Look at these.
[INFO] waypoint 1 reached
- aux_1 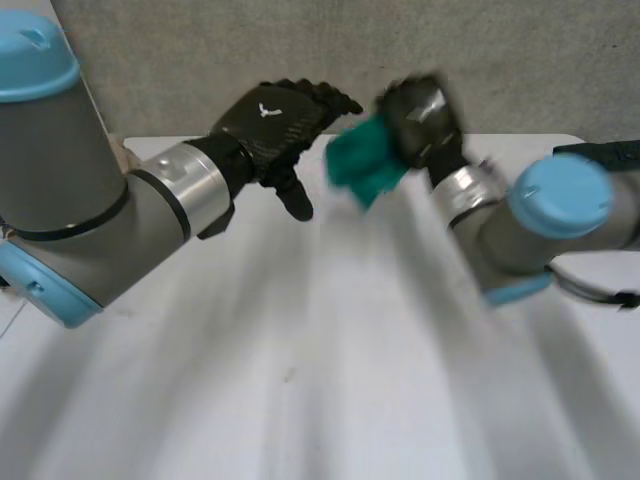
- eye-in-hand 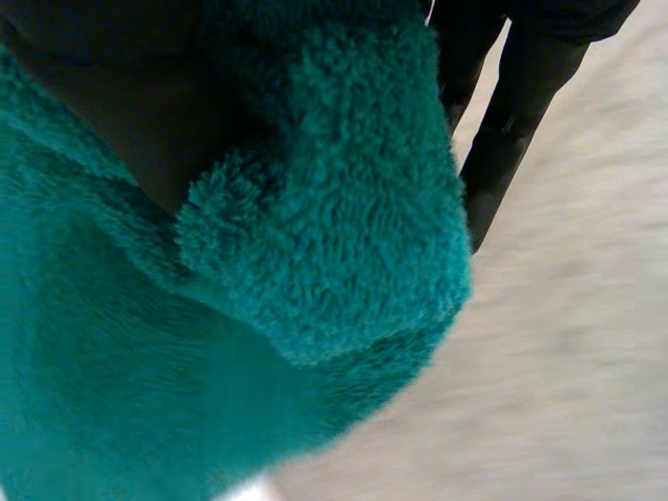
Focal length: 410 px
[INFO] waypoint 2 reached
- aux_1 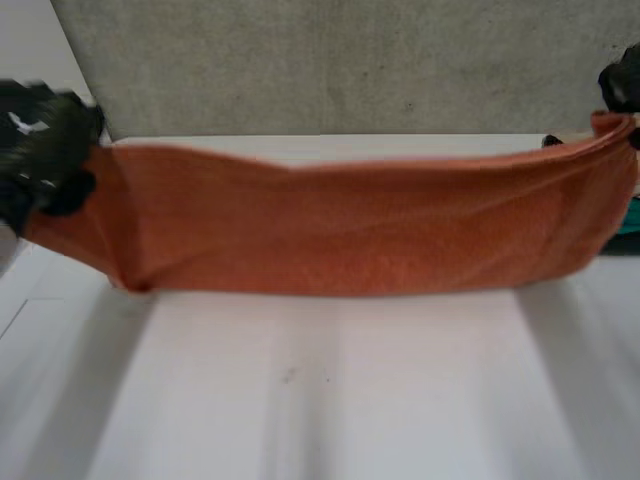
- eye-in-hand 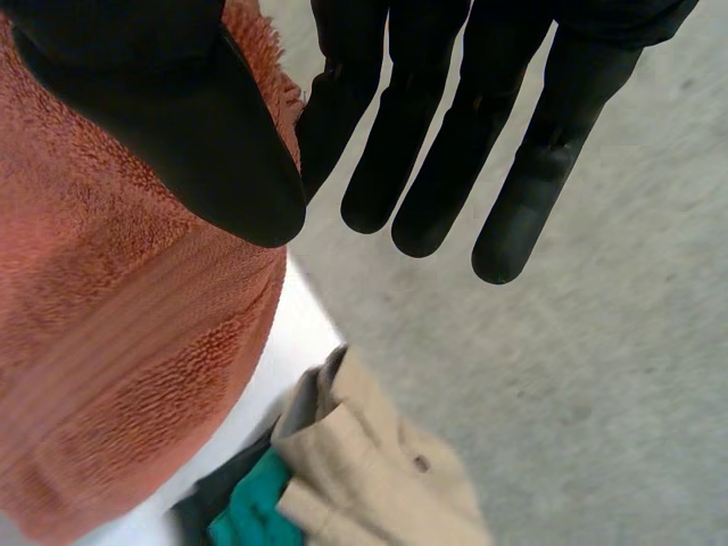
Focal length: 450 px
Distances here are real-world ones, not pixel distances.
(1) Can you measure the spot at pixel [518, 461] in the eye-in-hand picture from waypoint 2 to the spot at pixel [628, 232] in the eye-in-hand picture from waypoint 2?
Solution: 388 mm
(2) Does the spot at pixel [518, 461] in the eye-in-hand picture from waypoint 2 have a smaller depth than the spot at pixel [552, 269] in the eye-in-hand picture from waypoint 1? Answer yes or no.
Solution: no
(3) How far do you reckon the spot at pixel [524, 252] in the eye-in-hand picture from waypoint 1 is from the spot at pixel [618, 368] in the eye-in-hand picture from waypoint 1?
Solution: 164 mm
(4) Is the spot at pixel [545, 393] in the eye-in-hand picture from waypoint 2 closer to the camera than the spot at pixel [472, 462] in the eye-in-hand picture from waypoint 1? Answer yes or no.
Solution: no
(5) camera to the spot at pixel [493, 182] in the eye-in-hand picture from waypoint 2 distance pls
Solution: 643 mm
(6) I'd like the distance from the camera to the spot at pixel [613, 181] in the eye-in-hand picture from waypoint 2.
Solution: 595 mm
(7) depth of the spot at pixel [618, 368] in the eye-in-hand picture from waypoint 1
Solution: 449 mm
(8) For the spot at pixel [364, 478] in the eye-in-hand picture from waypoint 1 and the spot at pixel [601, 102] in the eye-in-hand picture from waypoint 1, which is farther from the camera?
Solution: the spot at pixel [601, 102] in the eye-in-hand picture from waypoint 1
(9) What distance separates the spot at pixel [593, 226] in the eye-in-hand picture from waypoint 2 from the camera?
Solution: 613 mm
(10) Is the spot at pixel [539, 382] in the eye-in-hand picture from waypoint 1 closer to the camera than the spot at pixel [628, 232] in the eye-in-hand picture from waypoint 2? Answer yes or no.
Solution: yes
